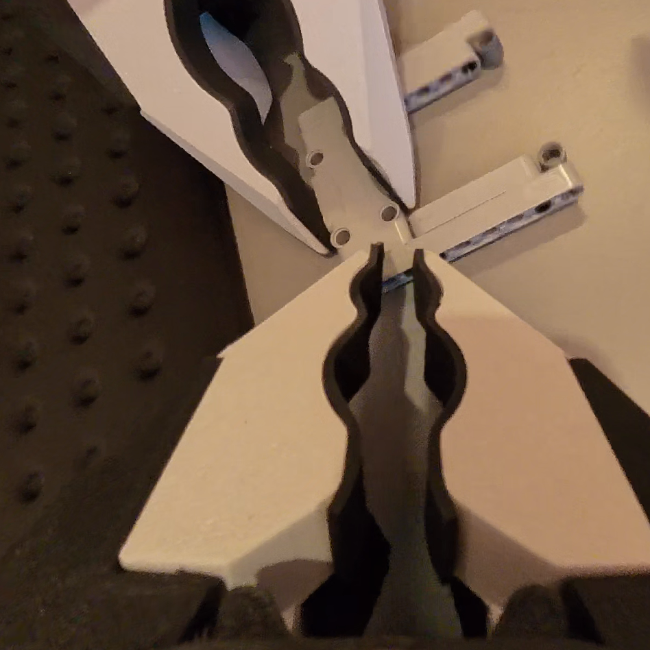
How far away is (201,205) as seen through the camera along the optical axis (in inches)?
7.76

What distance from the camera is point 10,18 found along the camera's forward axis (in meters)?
0.27

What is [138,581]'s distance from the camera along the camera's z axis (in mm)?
66

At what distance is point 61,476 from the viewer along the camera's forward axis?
0.18 meters

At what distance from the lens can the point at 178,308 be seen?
17.8 cm

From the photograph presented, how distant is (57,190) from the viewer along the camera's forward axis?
0.22m

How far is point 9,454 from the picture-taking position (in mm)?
191

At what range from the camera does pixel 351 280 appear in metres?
0.12

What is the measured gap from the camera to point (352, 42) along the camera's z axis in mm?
135
